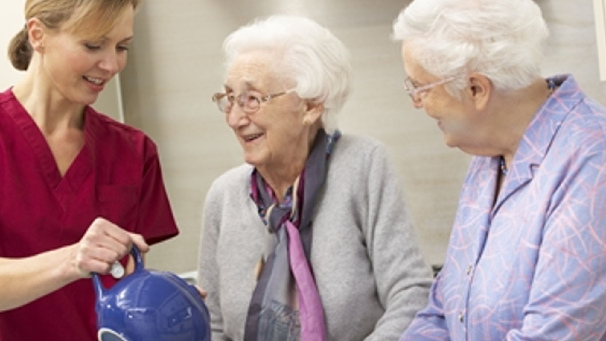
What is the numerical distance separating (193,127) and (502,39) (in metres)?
1.77

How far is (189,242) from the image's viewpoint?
300 centimetres

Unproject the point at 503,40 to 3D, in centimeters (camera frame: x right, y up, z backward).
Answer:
(26, 17, -129)

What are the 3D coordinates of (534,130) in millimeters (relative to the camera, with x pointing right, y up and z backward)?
(307, 54, -1308)

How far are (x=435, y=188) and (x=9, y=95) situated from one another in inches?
59.8

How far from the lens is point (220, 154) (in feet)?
9.68

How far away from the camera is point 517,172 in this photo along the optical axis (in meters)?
1.30

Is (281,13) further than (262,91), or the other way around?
(281,13)

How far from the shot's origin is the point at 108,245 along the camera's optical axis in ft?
4.09

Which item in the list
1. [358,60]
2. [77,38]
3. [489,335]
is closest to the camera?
[489,335]

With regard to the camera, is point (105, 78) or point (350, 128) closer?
point (105, 78)

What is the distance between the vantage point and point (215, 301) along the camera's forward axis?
5.86ft

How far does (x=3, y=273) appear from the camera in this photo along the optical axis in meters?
1.35

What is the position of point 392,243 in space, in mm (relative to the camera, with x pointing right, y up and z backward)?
(151, -123, -1646)

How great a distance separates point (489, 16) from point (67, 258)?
2.10 feet

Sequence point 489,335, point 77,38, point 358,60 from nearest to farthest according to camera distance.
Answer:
1. point 489,335
2. point 77,38
3. point 358,60

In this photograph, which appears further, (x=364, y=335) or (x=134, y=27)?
(x=134, y=27)

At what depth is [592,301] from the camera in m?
1.15

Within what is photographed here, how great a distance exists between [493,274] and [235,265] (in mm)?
596

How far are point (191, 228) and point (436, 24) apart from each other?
1.80m

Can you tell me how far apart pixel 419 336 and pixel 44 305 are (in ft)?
1.93

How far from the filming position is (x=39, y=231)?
1523 millimetres

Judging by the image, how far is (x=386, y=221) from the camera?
1.65 meters
